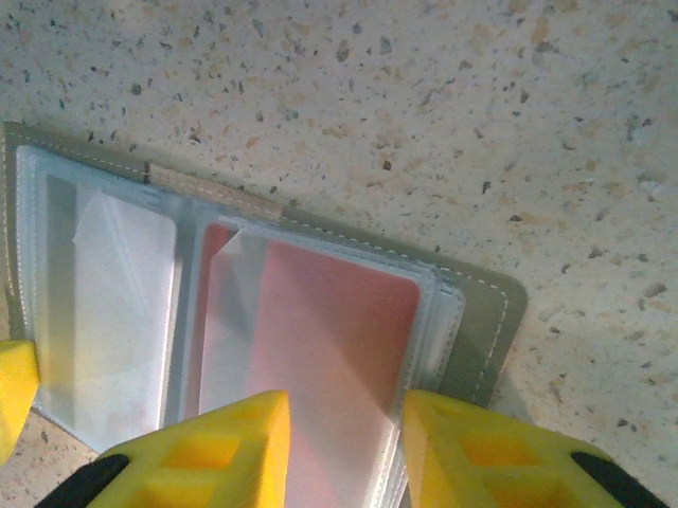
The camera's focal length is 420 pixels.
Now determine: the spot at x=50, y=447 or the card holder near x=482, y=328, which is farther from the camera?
spot at x=50, y=447
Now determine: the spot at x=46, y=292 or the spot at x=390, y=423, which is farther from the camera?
spot at x=46, y=292
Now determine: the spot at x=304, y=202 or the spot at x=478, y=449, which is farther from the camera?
spot at x=304, y=202
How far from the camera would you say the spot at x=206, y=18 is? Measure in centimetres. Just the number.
10.5
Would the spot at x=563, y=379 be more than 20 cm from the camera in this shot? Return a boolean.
false
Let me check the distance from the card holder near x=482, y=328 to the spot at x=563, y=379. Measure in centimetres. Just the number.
2.0
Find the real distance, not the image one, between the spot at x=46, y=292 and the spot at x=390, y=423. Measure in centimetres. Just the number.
11.7
